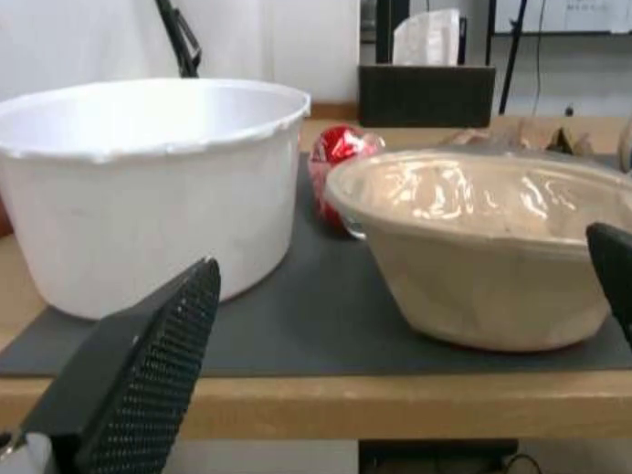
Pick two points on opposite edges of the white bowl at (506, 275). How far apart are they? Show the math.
Real size ≈ 13.0 cm
Edge pixels: (505, 349), (510, 155)
Apparent size = √((510 − 505)² + (349 − 155)²) = 194 px
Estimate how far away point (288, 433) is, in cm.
23.4
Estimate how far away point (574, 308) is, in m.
0.231
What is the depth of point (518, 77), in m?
2.895
